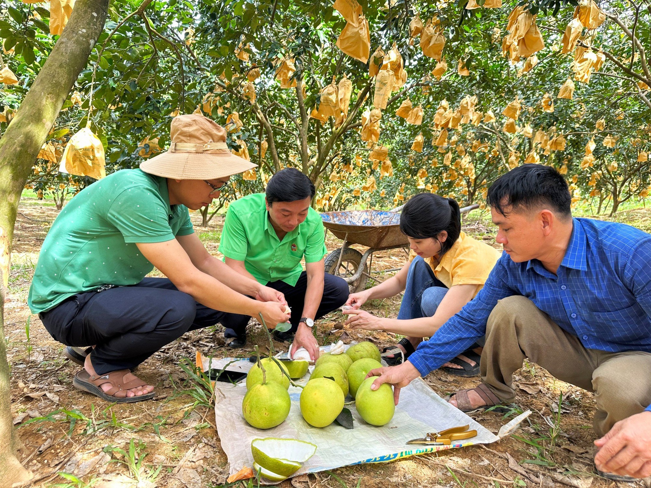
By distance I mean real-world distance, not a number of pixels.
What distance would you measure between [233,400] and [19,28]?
304 centimetres

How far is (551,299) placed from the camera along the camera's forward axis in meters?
1.93

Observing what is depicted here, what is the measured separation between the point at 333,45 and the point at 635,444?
4440 millimetres

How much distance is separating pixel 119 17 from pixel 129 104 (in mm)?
749

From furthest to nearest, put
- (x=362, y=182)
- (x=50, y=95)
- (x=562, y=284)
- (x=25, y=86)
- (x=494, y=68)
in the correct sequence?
(x=362, y=182), (x=494, y=68), (x=25, y=86), (x=562, y=284), (x=50, y=95)

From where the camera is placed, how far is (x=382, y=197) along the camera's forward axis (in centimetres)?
2369

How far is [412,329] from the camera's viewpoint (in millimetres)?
2385

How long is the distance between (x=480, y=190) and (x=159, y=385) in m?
15.6

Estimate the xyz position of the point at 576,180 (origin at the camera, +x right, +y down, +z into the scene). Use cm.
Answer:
(827, -208, 1314)

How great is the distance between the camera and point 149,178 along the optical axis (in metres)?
2.11

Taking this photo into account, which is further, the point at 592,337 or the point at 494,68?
the point at 494,68

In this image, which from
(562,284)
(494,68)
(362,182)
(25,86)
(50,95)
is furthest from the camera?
(362,182)

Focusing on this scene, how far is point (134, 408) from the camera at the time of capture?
2.09 meters

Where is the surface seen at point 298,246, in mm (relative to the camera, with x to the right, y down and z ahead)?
(-199, 16, 2990)

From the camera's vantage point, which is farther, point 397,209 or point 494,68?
point 494,68

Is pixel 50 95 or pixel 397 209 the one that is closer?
pixel 50 95

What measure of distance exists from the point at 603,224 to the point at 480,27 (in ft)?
18.3

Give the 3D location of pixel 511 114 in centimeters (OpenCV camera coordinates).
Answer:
(253, -177, 545)

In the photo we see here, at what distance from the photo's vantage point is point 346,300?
127 inches

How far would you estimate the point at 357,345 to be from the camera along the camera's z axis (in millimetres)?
2428

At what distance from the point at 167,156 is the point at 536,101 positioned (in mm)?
6812

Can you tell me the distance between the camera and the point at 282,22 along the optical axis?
3.67 m

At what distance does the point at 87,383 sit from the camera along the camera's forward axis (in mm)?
2191
